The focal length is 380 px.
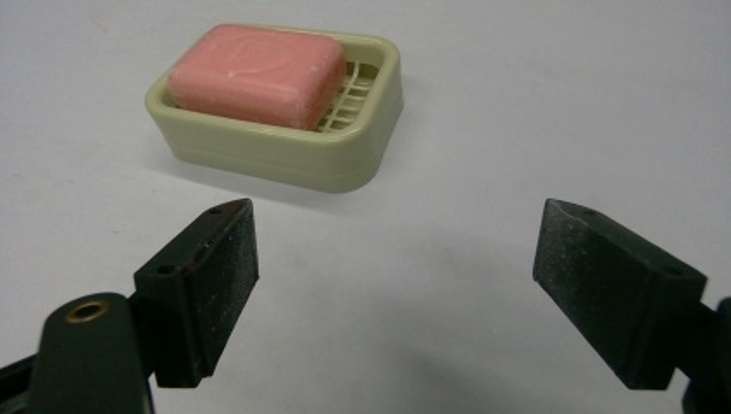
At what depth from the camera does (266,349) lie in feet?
0.474

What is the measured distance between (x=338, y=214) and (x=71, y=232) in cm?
13.4

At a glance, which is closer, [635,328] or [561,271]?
[635,328]

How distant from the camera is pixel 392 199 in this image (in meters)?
0.180

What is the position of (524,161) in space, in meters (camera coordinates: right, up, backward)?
(0.080, 0.023, -0.186)

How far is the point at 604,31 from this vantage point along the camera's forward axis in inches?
9.56

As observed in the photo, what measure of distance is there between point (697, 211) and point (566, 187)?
5.4 centimetres

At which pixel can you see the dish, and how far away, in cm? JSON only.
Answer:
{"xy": [285, 156], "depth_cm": 17.4}

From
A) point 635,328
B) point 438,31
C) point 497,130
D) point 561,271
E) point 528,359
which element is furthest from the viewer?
point 438,31

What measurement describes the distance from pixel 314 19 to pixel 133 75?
0.442 feet

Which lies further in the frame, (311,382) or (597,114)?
(597,114)

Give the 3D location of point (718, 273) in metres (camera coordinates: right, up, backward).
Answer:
(0.140, -0.026, -0.147)

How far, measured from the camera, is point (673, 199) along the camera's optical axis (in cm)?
16.8

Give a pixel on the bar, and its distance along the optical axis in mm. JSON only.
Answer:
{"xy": [257, 75], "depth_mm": 174}

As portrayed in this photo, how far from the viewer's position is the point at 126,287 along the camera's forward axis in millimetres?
165

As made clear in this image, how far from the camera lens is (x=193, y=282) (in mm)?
67

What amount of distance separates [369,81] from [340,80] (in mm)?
27

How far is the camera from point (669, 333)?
66mm

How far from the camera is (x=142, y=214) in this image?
18.7 cm
